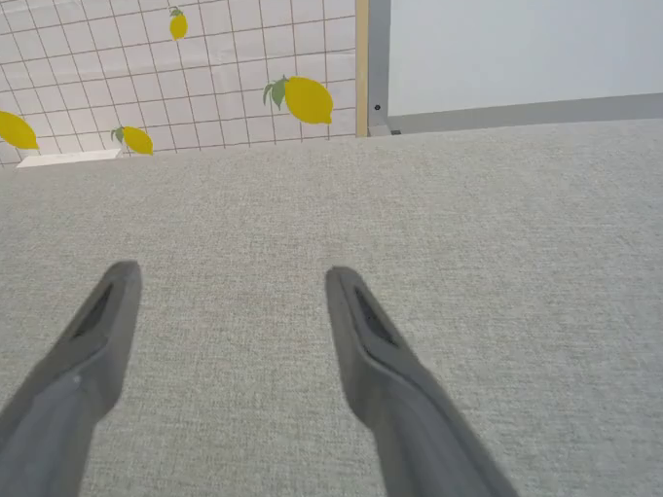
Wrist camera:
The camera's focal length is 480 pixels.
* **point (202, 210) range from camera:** 28.5 cm.
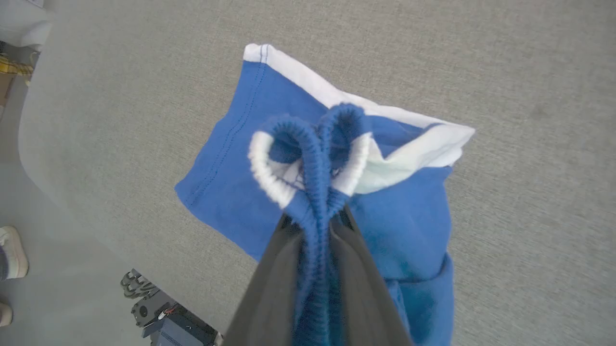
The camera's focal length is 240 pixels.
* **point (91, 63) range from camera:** 30.1 cm.
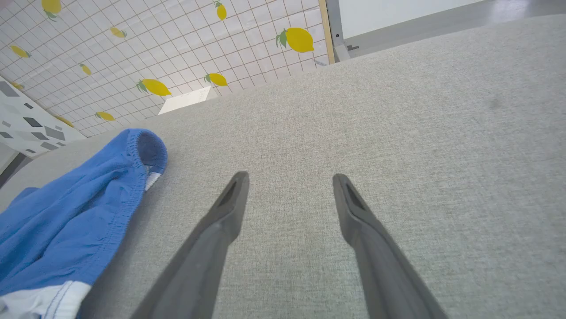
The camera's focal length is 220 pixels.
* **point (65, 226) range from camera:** 18.9 cm.
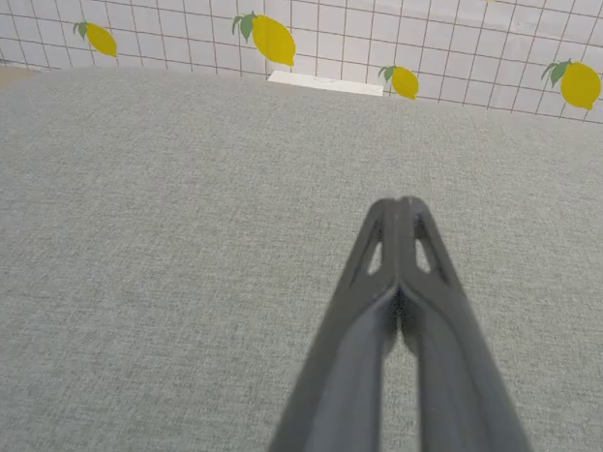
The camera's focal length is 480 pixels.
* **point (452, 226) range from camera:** 25.2 cm.
